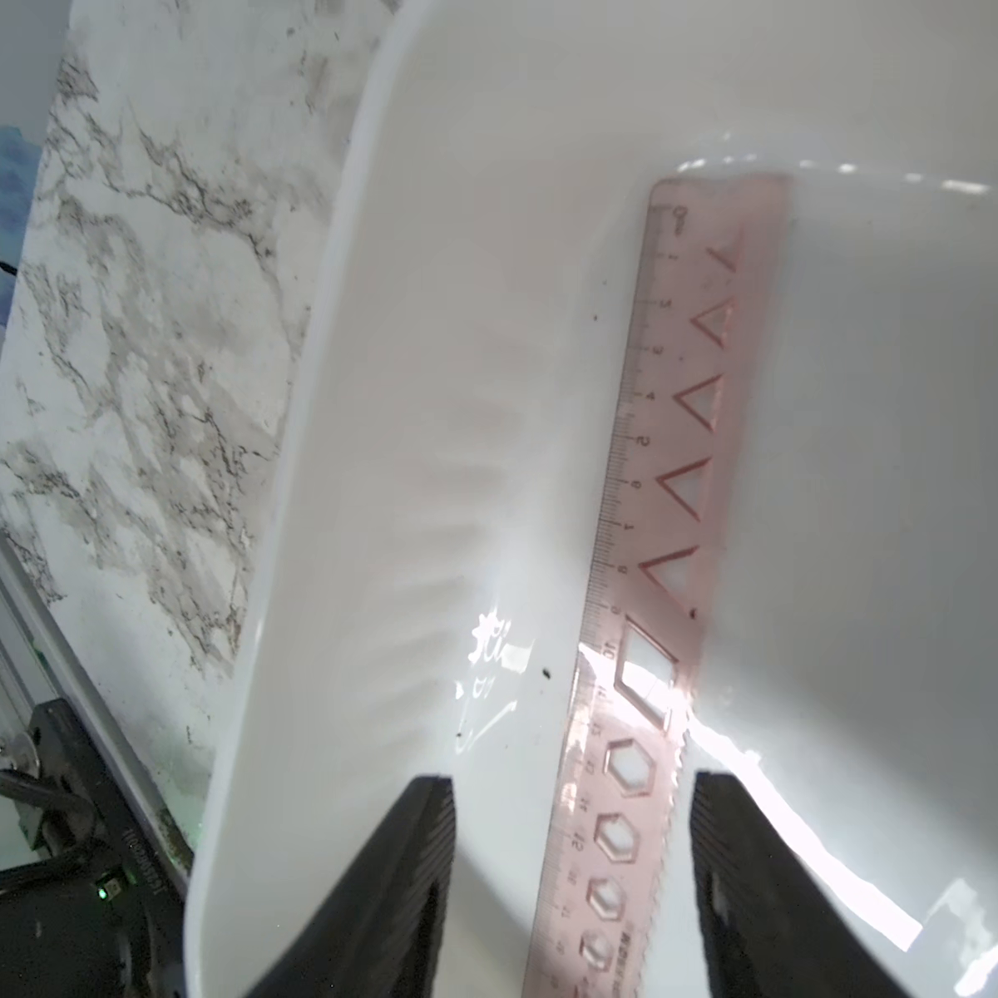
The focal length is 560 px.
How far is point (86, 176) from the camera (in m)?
0.249
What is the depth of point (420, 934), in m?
0.080
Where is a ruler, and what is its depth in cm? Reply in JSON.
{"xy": [717, 223], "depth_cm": 12.0}
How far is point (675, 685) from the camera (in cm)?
13.1
